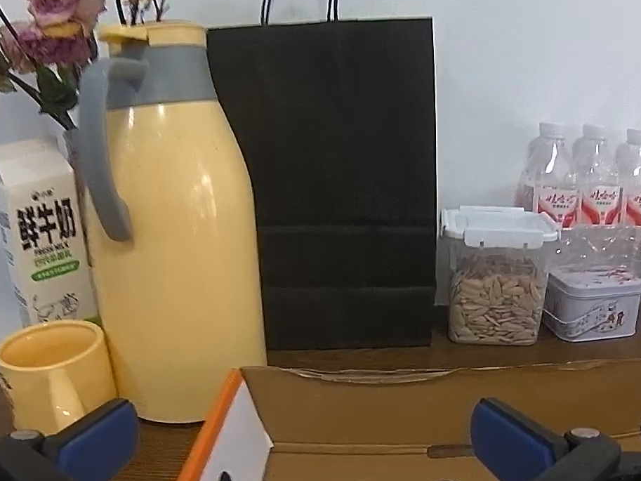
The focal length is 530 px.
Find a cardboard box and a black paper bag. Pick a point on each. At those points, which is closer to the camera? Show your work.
Cardboard box: pixel (299, 458), depth ≈ 35.8 cm
Black paper bag: pixel (330, 107), depth ≈ 47.8 cm
Comparison: 35.8 < 47.8
Closer to the camera: cardboard box
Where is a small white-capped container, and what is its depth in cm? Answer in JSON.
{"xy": [587, 302], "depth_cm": 49.8}
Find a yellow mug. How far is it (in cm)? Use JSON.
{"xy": [53, 369], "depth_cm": 34.3}
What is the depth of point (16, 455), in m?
0.083
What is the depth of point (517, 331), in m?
0.509
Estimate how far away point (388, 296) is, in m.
0.520
